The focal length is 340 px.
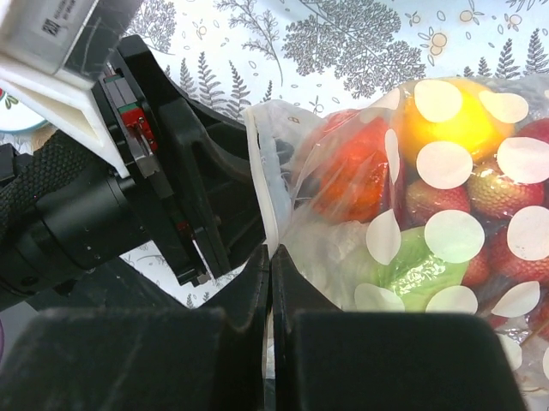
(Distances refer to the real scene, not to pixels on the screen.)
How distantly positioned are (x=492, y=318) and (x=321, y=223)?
0.11m

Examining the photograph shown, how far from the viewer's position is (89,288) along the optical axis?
14.80 inches

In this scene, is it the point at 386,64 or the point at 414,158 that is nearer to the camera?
the point at 414,158

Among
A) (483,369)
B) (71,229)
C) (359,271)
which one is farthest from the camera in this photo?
(359,271)

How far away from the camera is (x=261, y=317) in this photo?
0.237ft

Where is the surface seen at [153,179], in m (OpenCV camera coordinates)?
(-0.049, -0.012, 0.137)

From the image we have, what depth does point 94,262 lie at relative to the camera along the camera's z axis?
0.486ft

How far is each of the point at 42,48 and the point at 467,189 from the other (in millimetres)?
197

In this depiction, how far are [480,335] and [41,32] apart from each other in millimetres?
118

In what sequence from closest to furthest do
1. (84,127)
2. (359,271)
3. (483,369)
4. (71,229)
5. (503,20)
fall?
(483,369) → (84,127) → (71,229) → (359,271) → (503,20)

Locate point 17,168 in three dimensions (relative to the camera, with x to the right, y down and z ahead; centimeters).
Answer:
(-10.8, -1.7, 14.0)

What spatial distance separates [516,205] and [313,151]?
0.11 metres

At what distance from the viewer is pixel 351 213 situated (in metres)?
0.19

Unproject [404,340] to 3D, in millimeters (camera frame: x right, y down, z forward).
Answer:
(12, 13, 32)

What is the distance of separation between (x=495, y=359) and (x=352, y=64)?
28.5 centimetres

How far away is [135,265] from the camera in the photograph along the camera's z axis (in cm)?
35.4

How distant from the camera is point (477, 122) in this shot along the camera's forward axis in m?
0.19

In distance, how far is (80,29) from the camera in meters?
0.09

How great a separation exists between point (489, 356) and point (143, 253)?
0.36 meters

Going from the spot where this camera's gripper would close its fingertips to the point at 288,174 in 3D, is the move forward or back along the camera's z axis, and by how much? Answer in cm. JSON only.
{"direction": "forward", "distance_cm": 3.3}

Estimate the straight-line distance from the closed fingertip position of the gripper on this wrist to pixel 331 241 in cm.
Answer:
5.5

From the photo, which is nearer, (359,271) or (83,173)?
(83,173)

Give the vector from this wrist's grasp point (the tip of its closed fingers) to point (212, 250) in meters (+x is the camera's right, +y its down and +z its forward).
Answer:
(-0.029, 0.001, 0.015)

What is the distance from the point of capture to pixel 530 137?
0.18m

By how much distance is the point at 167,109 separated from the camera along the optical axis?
12.1 cm

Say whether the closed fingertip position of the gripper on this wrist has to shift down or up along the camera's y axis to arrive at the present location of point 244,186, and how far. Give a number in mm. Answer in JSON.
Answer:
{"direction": "up", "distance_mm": 30}

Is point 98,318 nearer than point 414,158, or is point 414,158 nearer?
point 98,318
